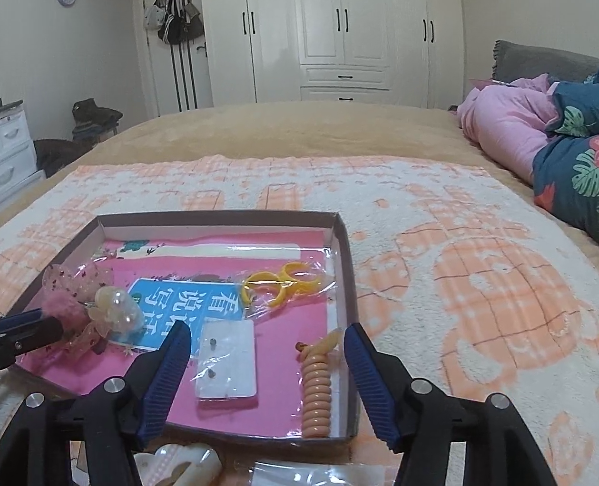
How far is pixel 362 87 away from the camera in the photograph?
2.294 m

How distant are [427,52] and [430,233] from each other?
8.691 ft

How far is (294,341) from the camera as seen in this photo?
211mm

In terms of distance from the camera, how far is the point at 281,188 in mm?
421

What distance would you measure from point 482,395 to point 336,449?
0.374 feet

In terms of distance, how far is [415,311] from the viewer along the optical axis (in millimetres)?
229

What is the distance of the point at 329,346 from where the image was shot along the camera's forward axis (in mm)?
187

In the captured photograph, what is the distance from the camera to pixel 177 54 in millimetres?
2504

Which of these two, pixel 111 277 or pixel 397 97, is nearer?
pixel 111 277

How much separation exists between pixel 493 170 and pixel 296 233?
0.577 m

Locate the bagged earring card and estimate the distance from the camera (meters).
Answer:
(225, 361), 0.180 meters

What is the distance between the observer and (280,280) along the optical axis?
9.63 inches

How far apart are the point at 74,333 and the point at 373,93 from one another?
8.882 ft

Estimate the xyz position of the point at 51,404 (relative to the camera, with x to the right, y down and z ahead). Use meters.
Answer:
(-0.071, 0.047, 0.051)

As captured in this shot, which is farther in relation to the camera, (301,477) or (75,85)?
(75,85)

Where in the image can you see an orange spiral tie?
[315,394]

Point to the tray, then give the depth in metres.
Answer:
[346, 275], 0.234 metres

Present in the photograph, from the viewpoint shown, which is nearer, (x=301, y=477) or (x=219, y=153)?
(x=301, y=477)

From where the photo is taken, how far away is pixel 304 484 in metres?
0.110

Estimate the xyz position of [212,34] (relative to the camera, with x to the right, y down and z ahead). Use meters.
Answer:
(-0.703, -1.855, 2.012)
